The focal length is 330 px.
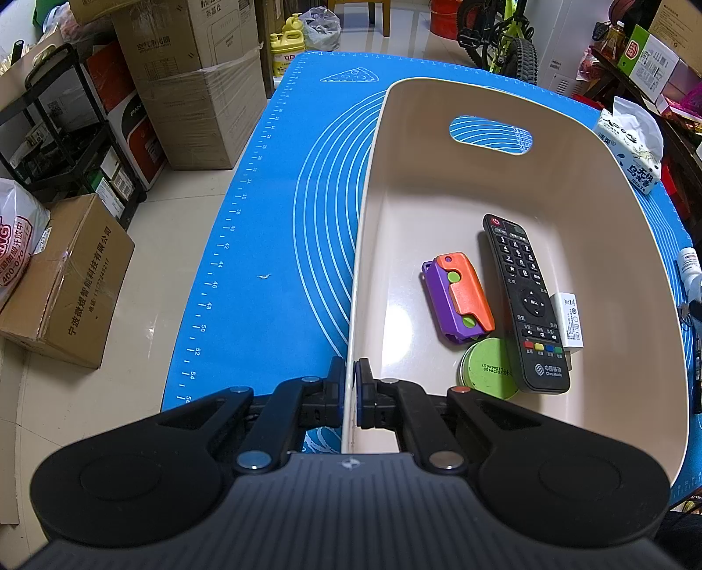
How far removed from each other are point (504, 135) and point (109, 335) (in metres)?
0.960

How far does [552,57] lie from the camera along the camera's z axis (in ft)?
3.175

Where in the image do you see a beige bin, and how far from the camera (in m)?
[583, 189], 0.232 m

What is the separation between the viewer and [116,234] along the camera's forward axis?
70.7 cm

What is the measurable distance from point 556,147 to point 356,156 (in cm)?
20.7

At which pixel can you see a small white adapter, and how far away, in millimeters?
(569,322), 212 millimeters

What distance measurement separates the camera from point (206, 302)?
251 millimetres

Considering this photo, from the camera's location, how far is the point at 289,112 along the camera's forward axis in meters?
0.374

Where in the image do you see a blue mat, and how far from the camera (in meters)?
[272, 211], 0.296 meters

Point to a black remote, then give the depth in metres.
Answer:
(525, 302), 0.219 metres

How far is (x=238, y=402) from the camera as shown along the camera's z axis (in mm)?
81

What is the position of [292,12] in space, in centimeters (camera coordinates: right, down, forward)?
(-32.2, -144.2, 125.5)

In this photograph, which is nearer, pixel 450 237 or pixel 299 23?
pixel 450 237

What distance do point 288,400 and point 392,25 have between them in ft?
7.851

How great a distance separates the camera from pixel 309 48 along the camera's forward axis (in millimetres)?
1297

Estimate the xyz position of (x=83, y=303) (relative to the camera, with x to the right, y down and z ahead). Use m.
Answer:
(-0.643, 0.044, 0.581)

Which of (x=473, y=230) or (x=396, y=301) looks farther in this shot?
(x=473, y=230)

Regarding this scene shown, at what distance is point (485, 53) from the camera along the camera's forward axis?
0.797 metres

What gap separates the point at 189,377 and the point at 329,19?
175.0 cm

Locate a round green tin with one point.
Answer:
(487, 368)

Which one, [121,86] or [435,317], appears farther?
[121,86]

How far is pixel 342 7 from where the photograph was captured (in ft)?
5.995
